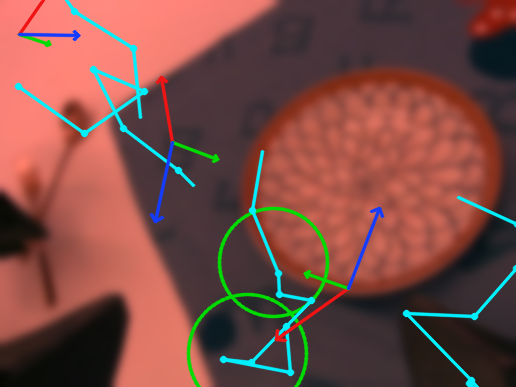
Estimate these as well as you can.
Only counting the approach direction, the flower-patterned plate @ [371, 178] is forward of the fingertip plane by 217mm.
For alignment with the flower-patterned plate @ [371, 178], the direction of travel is right.
